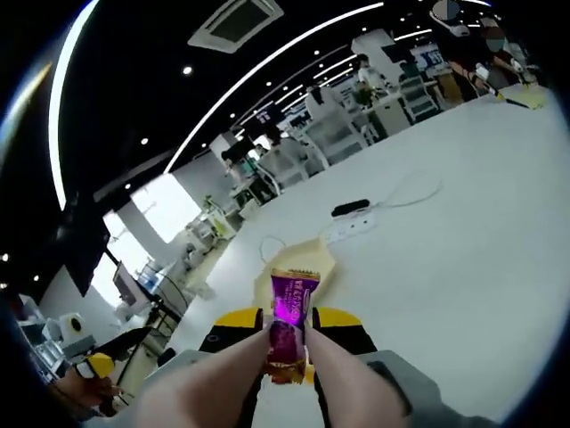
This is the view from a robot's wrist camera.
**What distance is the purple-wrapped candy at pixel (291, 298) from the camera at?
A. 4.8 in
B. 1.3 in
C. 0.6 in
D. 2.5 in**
A.

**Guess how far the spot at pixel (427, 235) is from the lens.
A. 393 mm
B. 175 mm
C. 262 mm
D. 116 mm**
C.

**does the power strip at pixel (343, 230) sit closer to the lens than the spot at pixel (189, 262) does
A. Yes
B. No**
A.

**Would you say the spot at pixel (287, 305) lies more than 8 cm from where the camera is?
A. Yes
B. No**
A.

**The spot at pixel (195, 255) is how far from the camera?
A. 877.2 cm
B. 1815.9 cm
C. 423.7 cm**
C.

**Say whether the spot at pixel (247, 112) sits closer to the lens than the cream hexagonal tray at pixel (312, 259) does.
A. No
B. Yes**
A.

